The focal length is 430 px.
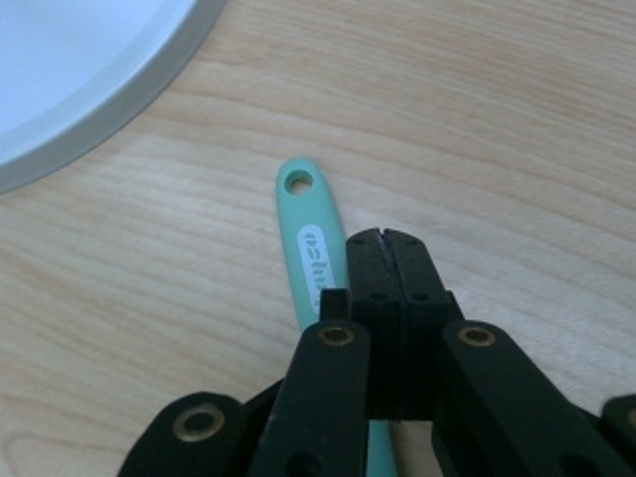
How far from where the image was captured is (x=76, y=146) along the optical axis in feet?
0.470

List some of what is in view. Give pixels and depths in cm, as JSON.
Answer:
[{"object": "mint-green utensil handle", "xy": [307, 233], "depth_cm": 11.9}]

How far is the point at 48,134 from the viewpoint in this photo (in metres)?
0.138

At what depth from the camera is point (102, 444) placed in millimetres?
118

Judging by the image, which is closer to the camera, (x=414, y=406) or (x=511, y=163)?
(x=414, y=406)

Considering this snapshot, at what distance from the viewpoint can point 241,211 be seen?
13.0 centimetres

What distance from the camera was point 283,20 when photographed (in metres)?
0.149

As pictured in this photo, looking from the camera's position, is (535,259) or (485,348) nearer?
(485,348)

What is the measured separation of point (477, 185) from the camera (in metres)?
0.119

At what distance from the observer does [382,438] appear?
0.083 metres

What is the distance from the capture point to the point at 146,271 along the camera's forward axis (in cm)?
13.0

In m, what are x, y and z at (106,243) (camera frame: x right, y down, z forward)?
(-0.064, 0.002, 0.136)

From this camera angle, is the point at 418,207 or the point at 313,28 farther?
the point at 313,28

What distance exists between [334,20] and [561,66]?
0.074 m

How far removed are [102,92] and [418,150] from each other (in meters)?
0.100

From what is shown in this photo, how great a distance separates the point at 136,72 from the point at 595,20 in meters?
0.144

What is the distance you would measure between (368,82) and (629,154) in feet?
0.255

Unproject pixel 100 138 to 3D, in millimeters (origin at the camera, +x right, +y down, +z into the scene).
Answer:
(-71, -33, 146)
